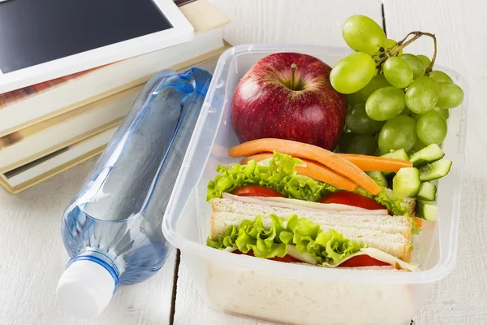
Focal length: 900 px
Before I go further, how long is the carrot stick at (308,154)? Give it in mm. 95
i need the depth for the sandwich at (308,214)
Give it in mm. 524
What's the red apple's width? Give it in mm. 73
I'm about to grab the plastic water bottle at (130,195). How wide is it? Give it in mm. 52
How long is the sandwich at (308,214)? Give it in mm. 124
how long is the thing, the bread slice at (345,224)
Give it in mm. 114
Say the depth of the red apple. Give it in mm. 574
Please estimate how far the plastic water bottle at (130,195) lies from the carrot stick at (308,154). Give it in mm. 116
